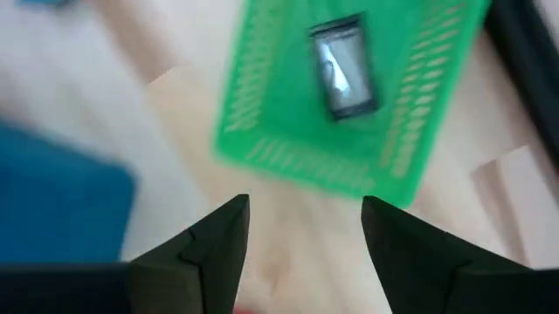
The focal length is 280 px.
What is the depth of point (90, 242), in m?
0.246
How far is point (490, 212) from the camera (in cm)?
20.3
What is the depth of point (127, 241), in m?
0.246
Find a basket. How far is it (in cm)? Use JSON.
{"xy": [358, 157], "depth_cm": 19.9}
